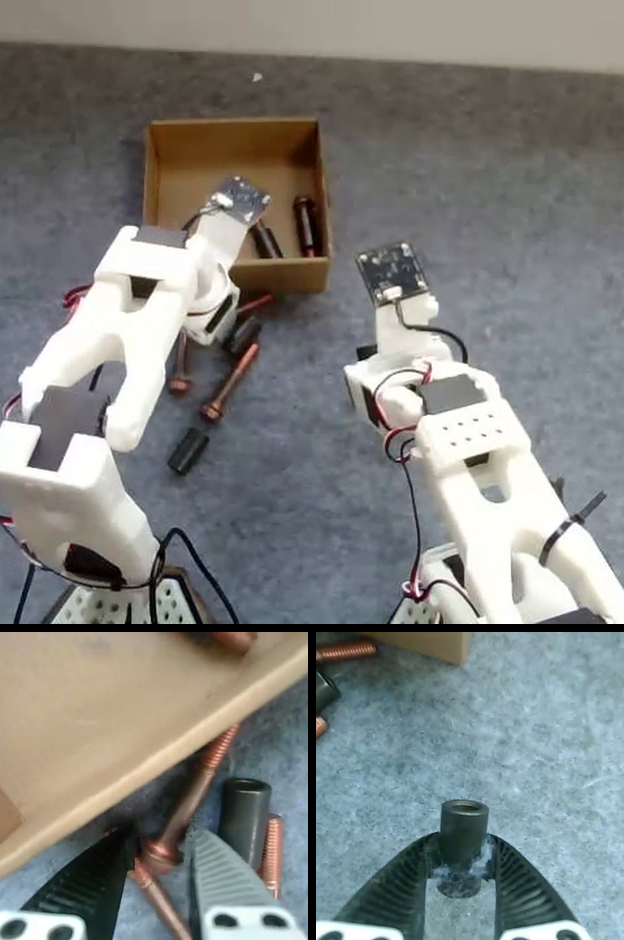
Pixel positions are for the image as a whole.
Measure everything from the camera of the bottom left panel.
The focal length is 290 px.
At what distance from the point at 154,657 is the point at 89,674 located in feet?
0.08

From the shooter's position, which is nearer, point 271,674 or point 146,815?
point 271,674

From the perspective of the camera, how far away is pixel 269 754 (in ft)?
0.37

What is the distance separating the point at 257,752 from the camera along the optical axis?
0.367 feet

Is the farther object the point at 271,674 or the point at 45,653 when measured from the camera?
the point at 45,653

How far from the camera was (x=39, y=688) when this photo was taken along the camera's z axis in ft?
0.35

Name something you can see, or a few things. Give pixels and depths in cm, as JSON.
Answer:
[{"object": "bolt", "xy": [196, 789], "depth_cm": 11.0}]

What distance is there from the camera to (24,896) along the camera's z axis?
14.0cm

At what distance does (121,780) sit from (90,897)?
0.04 m

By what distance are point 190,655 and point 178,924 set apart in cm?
11.0

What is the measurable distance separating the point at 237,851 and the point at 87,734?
72 mm

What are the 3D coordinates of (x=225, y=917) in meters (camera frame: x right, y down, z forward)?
(0.019, 0.035, 0.078)

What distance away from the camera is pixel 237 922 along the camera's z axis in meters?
0.07

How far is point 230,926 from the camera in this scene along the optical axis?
0.08 metres

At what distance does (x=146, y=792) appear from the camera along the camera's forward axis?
0.12 meters

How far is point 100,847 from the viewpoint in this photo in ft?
0.35

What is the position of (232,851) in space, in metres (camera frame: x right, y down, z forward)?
(0.028, 0.023, 0.102)

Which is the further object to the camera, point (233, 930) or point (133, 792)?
point (133, 792)
